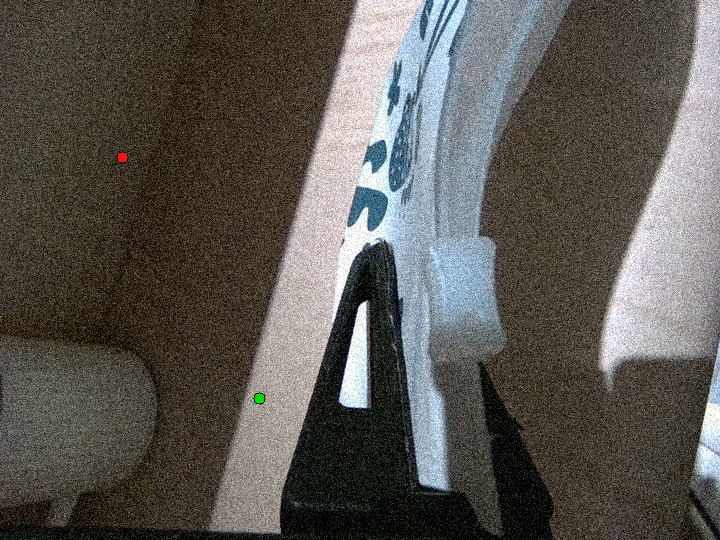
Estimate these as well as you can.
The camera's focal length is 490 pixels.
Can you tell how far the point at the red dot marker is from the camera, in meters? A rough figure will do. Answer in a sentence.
The range from the camera to the point at the red dot marker is 0.34 m.
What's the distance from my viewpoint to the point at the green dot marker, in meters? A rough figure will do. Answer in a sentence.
The point at the green dot marker is at a depth of 0.27 m.
